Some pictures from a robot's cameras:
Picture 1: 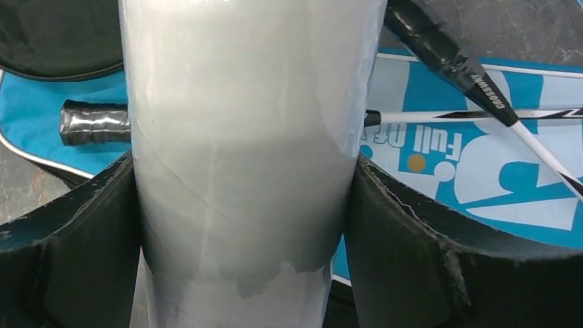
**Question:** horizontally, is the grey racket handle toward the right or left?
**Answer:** Left

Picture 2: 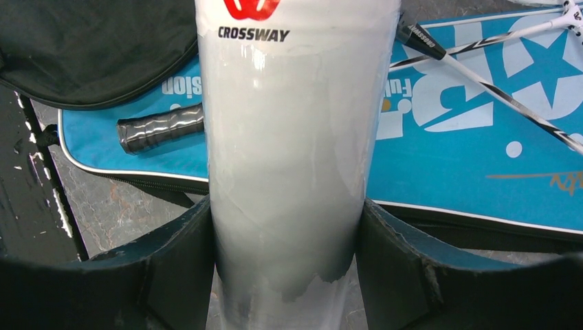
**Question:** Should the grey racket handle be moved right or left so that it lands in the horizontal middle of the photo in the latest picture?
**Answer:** Right

